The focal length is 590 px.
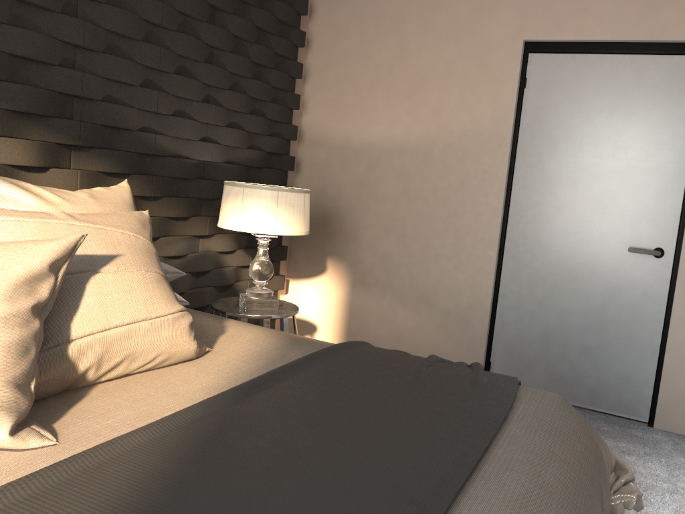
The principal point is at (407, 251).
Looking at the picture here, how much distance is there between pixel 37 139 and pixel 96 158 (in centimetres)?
26

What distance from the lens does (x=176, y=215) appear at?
9.73ft

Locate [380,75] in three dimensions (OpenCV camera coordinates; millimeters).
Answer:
(-168, -1130, 3784)

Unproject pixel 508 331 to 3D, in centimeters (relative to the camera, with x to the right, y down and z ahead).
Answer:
(62, 49, 361)

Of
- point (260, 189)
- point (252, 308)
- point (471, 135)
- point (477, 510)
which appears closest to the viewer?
point (477, 510)

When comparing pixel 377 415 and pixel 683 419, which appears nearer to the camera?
pixel 377 415

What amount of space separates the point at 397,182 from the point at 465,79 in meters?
0.76

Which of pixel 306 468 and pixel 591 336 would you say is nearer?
pixel 306 468

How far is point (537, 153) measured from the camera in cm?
348

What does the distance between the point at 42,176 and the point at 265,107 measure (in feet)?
4.88

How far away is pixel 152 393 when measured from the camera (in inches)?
55.5

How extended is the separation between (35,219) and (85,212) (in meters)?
0.36

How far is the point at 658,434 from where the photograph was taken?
318 centimetres

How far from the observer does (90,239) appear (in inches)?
58.4

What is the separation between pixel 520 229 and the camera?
3.54 metres

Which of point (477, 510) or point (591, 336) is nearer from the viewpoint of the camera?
point (477, 510)

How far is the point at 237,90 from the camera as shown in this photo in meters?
3.32

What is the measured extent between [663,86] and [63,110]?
292 cm

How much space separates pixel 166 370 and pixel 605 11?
2.91 meters

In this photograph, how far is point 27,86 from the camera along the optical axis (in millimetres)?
2180

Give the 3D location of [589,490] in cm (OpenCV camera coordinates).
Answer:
(44, 58, 143)

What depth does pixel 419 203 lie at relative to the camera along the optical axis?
3731 mm

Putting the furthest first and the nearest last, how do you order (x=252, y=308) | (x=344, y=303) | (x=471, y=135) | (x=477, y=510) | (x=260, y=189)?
(x=344, y=303), (x=471, y=135), (x=252, y=308), (x=260, y=189), (x=477, y=510)
